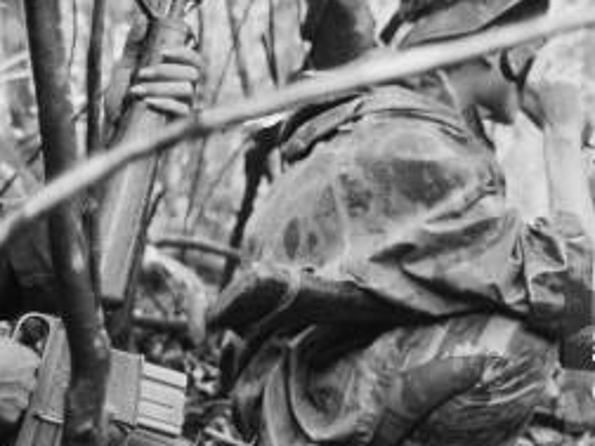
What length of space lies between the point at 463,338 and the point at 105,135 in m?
1.63

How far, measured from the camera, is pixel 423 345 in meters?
4.28

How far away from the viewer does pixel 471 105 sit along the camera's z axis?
4.88 metres

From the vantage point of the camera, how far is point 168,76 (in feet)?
8.93

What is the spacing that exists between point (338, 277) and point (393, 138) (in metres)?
0.52

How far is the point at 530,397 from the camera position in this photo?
4422mm

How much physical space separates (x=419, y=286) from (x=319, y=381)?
1.53ft

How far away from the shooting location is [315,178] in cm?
437

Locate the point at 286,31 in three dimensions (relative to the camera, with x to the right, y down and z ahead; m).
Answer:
(-0.07, -1.27, 8.91)

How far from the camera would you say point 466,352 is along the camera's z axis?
4.27m

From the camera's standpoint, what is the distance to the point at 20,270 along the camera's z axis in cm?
327

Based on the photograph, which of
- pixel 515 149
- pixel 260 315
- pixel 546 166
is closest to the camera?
pixel 260 315

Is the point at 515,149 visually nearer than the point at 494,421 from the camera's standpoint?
No

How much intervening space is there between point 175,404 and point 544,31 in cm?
194

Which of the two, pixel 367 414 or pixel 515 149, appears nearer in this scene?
pixel 367 414

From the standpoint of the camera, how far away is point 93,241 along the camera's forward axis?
2.40m

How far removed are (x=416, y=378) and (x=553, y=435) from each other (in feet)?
5.83

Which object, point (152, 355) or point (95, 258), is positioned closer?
point (95, 258)

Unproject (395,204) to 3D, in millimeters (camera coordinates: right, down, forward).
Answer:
(316, -61, 4310)

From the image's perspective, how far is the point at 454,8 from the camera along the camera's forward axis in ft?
15.5

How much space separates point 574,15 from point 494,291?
10.1 feet

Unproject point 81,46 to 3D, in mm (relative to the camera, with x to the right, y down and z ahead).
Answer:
(-1364, -1127, 8692)

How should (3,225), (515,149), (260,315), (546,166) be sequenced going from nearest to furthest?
(3,225)
(260,315)
(546,166)
(515,149)
